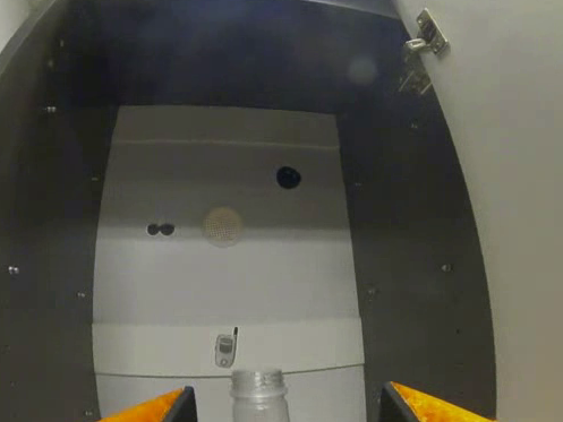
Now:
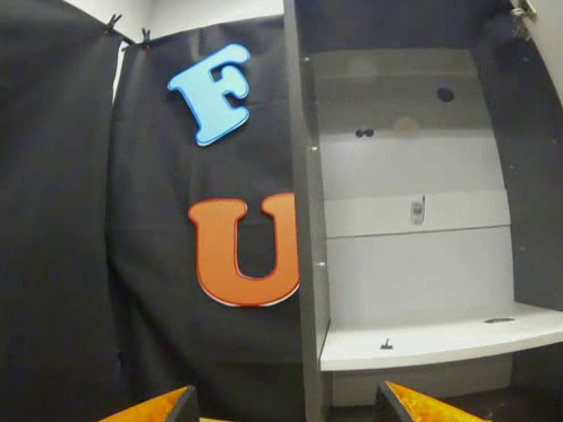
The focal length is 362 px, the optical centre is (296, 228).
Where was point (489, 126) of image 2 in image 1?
[346, 225]
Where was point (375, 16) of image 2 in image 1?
[194, 50]
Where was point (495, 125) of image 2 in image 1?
[354, 224]
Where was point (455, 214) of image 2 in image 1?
[282, 352]
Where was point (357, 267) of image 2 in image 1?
hidden
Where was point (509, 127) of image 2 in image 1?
[376, 222]
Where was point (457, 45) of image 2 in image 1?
[319, 107]
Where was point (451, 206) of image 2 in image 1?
[276, 341]
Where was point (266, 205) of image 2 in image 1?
hidden
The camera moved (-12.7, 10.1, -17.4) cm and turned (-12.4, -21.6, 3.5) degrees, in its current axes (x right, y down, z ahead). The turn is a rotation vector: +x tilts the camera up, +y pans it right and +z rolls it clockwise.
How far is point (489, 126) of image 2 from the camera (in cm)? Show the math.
Match in image 1: (346, 225)
Lens distortion: too large to triangulate
Depth by eye ~ 57.2 cm
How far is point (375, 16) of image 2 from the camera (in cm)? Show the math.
Match in image 1: (194, 50)
Lens distortion: too large to triangulate
Depth by eye ~ 46.9 cm
